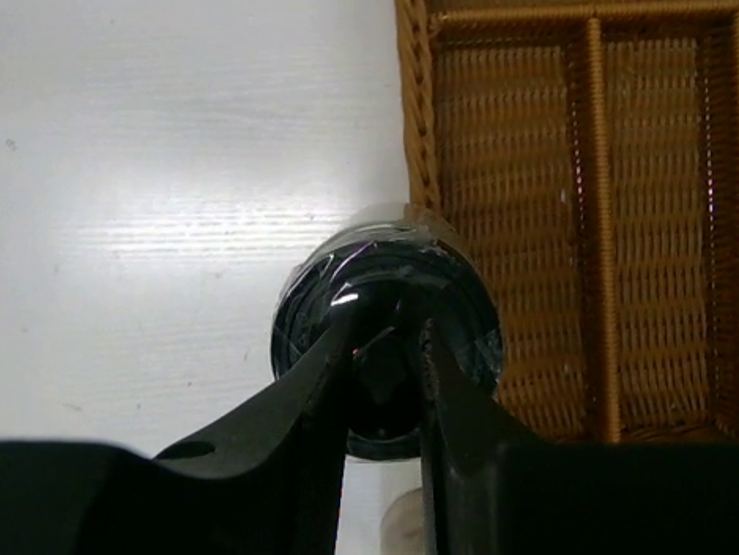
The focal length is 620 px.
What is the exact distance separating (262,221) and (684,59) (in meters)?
0.28

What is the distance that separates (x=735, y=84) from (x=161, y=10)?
34.1cm

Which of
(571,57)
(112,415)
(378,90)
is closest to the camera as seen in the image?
(571,57)

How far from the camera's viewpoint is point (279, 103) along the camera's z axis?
15.21 inches

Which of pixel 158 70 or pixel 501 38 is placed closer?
pixel 501 38

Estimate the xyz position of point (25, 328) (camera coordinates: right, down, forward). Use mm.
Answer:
(-217, 32, 406)

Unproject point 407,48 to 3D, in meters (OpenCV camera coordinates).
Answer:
(0.020, -0.122, 0.323)

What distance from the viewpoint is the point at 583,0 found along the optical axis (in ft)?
1.20

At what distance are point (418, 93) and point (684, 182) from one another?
0.18 m

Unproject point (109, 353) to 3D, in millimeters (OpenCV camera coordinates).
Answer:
(-165, 48, 406)

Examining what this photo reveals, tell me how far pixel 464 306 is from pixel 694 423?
310 millimetres

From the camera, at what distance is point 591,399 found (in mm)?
378

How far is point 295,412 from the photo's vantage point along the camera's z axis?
0.09m

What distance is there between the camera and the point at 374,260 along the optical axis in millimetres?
160

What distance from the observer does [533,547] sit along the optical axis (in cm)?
3.1

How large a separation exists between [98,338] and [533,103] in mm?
312

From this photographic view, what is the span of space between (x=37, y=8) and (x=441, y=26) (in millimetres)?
251

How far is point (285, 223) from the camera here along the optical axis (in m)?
0.40

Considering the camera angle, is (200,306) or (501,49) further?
(200,306)

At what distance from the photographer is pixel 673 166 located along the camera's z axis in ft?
1.24

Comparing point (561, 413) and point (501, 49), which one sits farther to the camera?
point (561, 413)

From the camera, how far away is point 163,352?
40.5 centimetres

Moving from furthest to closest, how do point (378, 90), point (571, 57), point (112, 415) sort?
point (112, 415) > point (378, 90) > point (571, 57)
